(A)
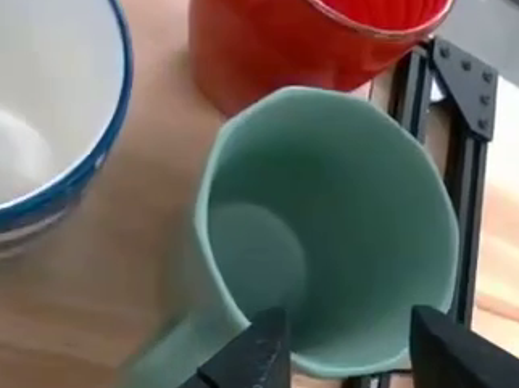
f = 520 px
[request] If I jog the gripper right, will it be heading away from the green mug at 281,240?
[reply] yes
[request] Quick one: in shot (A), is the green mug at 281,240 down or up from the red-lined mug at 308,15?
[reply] down
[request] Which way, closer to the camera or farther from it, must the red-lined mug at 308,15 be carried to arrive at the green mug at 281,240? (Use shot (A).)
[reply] farther
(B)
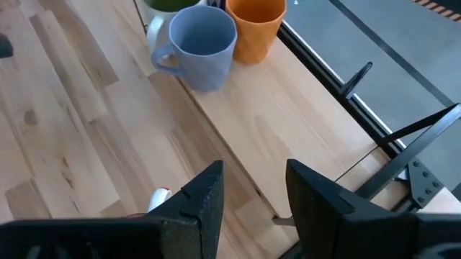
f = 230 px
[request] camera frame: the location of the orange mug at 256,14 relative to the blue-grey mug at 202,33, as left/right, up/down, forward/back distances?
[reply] 0.083 meters to the right, 0.045 meters up, 0.034 meters forward
